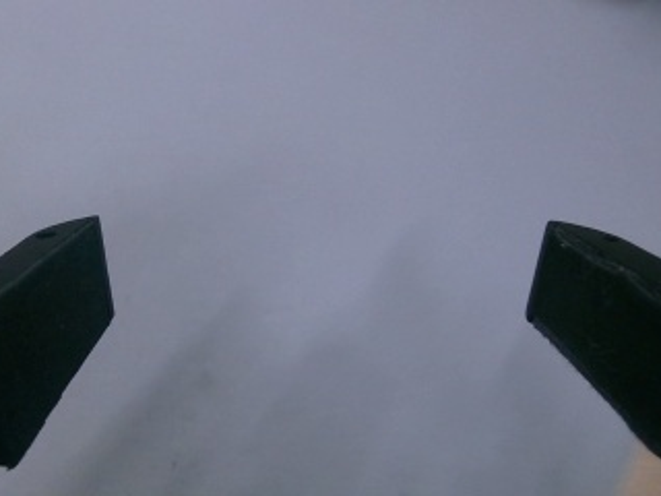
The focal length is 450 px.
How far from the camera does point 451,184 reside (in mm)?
167

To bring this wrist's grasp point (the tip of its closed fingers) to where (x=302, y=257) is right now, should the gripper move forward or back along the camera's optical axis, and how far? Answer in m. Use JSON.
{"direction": "forward", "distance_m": 0.031}

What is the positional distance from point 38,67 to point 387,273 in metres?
0.166

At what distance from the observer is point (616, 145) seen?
0.618ft

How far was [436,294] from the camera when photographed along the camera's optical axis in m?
0.142

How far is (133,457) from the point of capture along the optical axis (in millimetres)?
108

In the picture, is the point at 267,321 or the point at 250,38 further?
the point at 250,38

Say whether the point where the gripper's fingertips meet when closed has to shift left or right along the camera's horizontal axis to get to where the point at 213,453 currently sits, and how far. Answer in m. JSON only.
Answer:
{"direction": "left", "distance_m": 0.029}

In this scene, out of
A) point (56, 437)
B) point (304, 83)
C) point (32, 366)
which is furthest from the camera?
point (304, 83)

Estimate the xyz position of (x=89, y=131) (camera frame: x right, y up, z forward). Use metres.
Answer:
(-0.091, 0.044, 0.161)

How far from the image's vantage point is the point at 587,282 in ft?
0.240

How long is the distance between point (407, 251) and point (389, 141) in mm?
50

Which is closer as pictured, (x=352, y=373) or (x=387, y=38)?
(x=352, y=373)

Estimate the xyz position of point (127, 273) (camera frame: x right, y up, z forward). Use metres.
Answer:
(-0.063, -0.008, 0.133)

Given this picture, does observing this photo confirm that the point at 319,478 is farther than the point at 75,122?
No

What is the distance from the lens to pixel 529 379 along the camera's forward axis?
131 mm

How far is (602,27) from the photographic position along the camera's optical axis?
0.233 m

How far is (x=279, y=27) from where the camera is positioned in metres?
0.206

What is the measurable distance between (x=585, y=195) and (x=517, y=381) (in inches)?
3.21

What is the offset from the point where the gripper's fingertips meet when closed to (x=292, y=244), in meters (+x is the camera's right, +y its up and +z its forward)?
(-0.013, 0.003, 0.034)

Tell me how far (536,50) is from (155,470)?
229 mm

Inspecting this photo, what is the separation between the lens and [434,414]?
0.122 metres

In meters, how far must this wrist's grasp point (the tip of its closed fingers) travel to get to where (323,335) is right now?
0.030

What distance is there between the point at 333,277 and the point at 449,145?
0.076m

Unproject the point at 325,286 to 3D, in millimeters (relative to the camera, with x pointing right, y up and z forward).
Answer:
(-2, -12, 139)

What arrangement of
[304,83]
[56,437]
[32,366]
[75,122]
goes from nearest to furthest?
[32,366]
[56,437]
[75,122]
[304,83]

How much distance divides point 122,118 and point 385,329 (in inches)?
4.93
